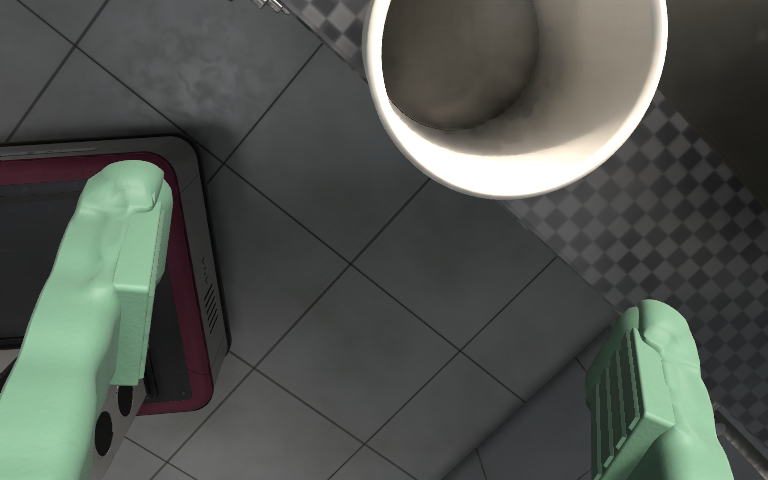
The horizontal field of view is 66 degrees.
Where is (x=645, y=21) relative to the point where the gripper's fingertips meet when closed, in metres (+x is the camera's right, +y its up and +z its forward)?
(0.068, 0.069, 0.022)

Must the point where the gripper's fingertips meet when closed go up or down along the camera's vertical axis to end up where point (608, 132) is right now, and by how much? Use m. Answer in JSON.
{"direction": "up", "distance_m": 0.041}

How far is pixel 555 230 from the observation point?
0.274 meters

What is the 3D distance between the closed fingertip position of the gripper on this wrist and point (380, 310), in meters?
1.045

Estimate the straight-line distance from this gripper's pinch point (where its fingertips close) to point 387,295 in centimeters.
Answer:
103.1

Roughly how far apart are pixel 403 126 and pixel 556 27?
82mm

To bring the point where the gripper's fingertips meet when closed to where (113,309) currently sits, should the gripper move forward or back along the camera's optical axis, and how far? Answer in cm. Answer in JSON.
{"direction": "back", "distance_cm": 4.5}

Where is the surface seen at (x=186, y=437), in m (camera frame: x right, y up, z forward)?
(-0.417, -0.417, 1.240)

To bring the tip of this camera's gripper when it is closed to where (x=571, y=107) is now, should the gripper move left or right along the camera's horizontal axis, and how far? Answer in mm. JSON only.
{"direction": "right", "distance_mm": 60}

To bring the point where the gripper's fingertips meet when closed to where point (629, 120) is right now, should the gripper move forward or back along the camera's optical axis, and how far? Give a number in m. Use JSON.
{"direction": "forward", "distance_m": 0.026}

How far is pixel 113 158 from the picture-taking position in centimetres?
80.5

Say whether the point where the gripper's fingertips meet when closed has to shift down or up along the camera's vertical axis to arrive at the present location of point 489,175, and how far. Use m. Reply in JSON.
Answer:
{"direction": "up", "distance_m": 0.030}

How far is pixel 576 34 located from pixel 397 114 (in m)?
0.067

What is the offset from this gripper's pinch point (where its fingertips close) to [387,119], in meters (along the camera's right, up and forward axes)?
(-0.001, 0.042, 0.021)

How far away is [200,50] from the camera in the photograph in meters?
0.984

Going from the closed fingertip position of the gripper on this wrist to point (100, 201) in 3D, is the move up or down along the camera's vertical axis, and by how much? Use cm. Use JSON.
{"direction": "up", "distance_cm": 1.8}

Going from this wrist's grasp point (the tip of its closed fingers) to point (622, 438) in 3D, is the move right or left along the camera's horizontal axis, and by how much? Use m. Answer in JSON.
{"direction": "right", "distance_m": 0.041}

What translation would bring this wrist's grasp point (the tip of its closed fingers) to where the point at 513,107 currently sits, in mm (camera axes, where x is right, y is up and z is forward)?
(51, 65, 107)

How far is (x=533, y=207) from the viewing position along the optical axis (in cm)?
27.0

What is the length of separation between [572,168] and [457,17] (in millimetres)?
98
